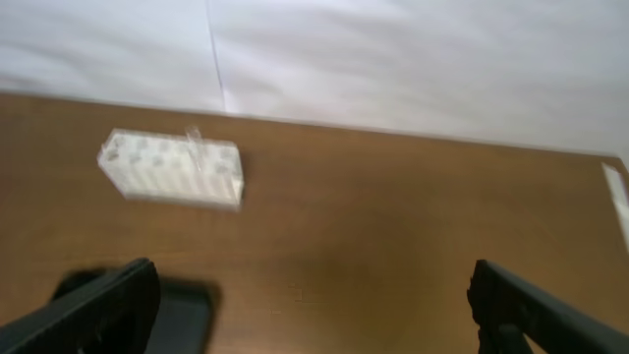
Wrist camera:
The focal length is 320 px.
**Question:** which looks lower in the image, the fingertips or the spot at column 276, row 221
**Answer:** The fingertips.

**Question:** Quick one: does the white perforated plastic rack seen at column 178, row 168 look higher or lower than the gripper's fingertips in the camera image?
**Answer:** Higher.

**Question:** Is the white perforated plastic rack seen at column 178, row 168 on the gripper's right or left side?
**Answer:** Left.

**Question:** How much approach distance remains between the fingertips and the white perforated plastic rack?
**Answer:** 30.2 centimeters.

